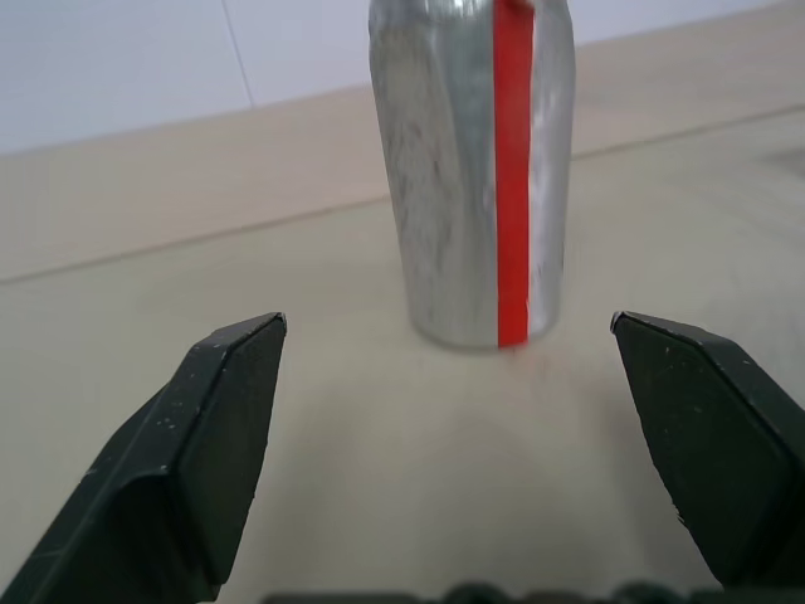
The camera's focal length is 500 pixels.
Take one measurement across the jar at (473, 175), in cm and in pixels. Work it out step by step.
True span ~ 5.3 cm
Edge pixels: (388, 175), (567, 175)
Span in the image = 567 - 388 = 179 px
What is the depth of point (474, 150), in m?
0.127
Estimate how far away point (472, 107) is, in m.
0.122
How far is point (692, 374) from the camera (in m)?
0.076
